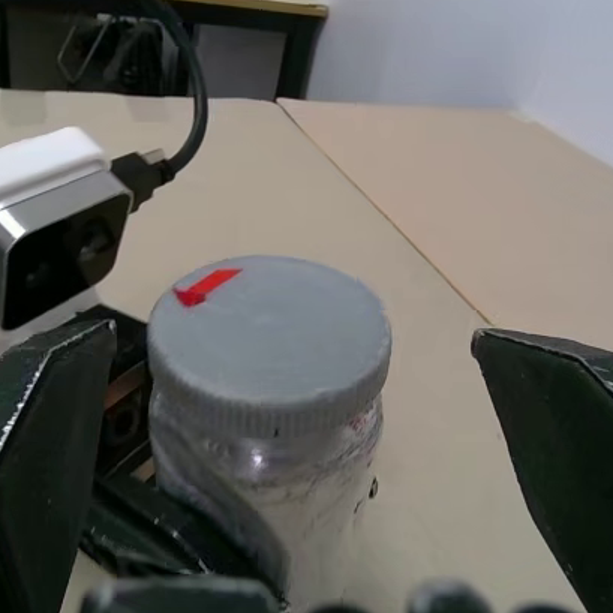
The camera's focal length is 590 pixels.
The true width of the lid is 4.6 cm.
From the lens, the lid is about 11.6 cm away.
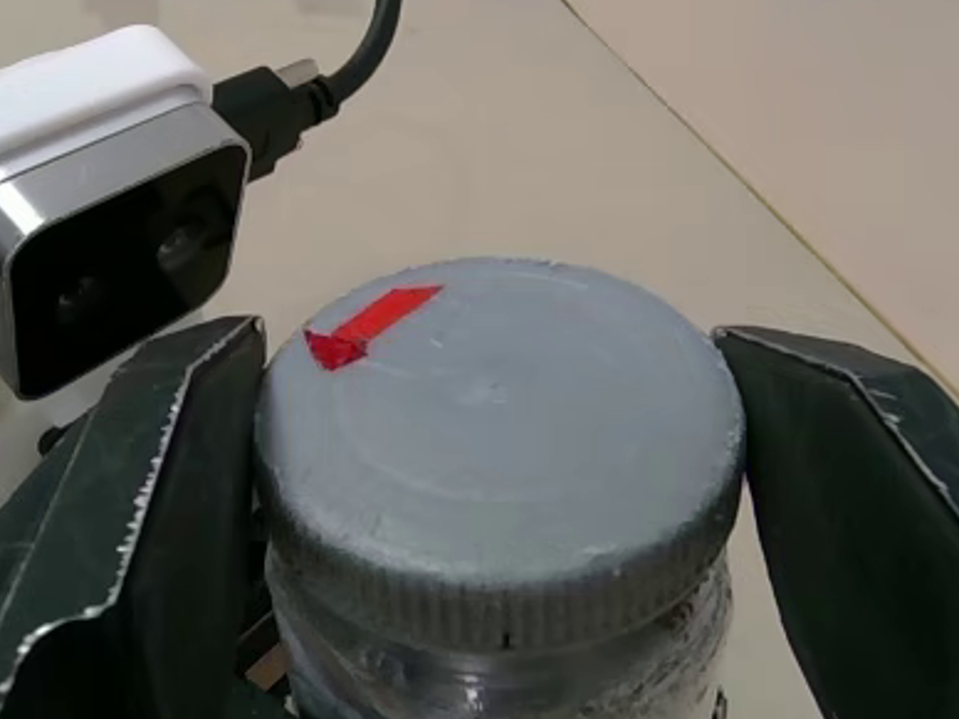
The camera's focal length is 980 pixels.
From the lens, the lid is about 8.5 cm away.
